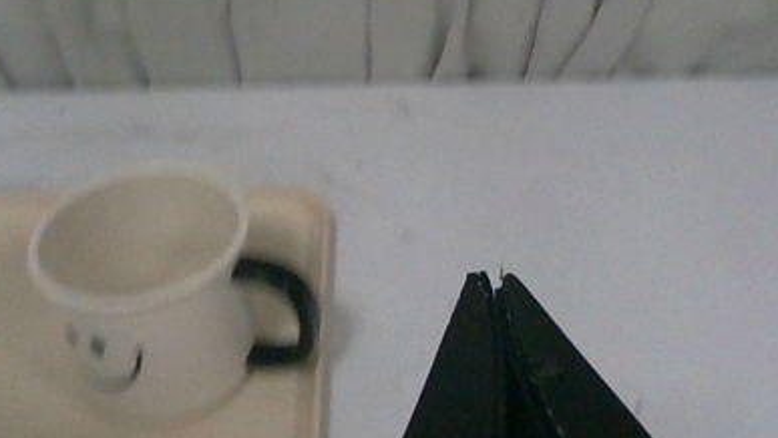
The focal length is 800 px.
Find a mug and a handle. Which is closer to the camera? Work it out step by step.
Mug: at (137, 260), depth ~ 40.7 cm
Handle: at (254, 270), depth ~ 34.4 cm
Depths: 34.4 < 40.7
Closer: handle
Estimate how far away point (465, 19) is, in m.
0.570
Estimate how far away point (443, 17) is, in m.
0.575
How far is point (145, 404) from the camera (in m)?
0.355
